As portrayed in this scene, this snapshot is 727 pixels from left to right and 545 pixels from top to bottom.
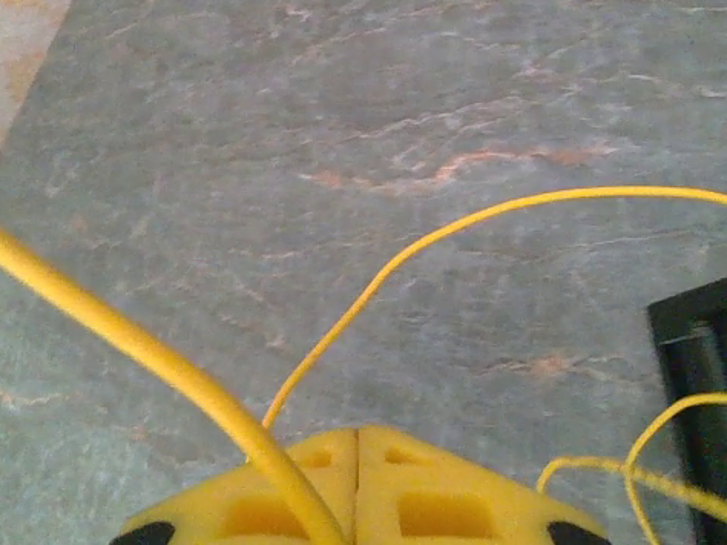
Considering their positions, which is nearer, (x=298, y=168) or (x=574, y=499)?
(x=574, y=499)

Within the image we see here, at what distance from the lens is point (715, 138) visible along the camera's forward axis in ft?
0.844

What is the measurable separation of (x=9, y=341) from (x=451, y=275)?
38.9cm

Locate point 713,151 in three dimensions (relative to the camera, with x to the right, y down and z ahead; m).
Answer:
(0.152, -0.053, 0.257)

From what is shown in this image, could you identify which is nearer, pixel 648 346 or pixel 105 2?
pixel 648 346

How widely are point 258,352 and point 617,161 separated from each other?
22.3cm

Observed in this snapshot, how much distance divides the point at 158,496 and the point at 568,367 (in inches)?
10.37

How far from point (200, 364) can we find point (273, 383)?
0.198 feet

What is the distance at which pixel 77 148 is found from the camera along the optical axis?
49.9cm

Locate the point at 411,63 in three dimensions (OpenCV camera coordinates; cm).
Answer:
(2.8, -12.2, 34.3)

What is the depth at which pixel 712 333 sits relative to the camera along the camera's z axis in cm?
20.9

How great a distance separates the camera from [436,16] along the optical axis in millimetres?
341

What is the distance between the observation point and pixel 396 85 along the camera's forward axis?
346mm

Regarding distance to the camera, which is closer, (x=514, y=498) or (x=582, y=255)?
(x=514, y=498)

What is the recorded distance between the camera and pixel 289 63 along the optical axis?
0.393 m

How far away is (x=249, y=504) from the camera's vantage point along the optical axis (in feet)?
0.239

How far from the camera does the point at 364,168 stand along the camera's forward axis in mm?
347
